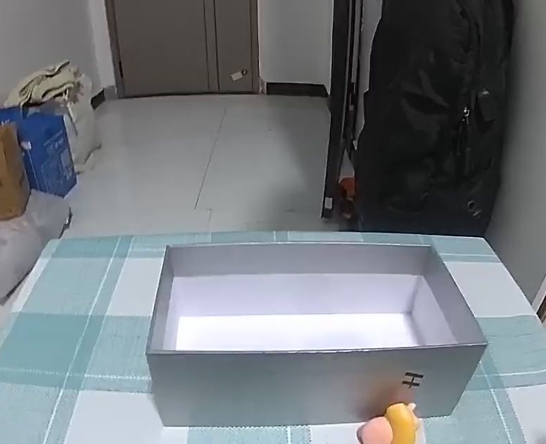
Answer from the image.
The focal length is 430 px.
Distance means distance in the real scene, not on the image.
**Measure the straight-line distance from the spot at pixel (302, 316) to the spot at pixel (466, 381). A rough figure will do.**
roughly 128 mm

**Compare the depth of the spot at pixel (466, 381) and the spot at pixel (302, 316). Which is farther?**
the spot at pixel (302, 316)

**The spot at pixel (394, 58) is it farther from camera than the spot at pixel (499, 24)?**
yes

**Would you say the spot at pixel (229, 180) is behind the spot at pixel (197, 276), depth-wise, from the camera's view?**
yes

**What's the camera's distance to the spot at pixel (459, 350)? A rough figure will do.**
roughly 207 mm

